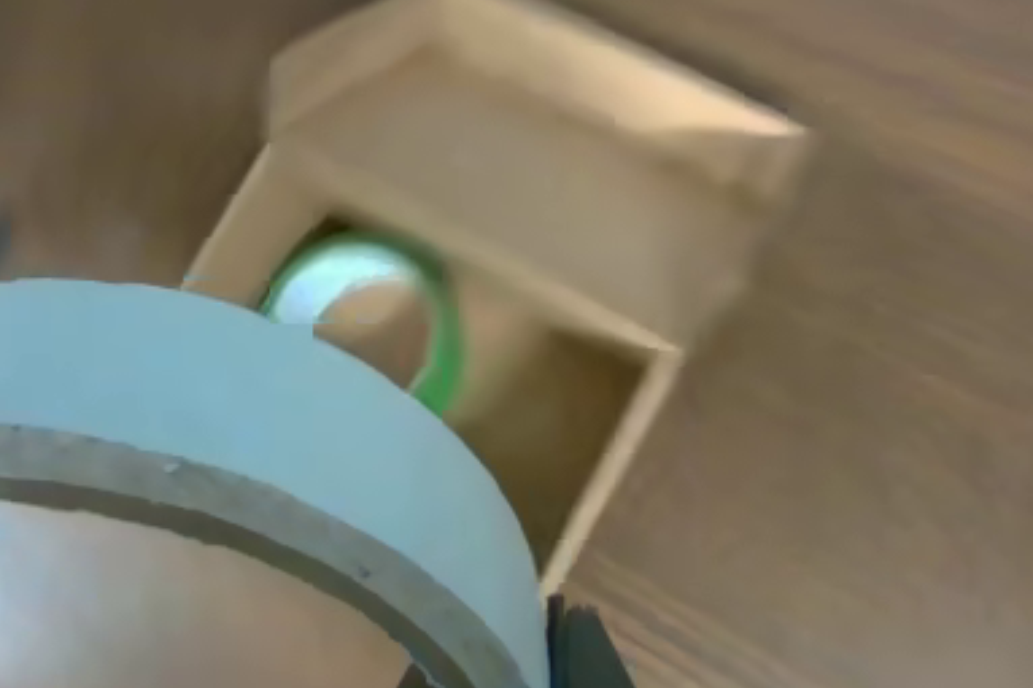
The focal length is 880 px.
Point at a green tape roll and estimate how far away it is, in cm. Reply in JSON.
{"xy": [346, 263], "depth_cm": 43.0}
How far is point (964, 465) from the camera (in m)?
0.40
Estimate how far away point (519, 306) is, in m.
0.44
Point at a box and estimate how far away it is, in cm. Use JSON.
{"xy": [484, 130], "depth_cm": 40.8}
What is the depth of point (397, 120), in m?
0.40
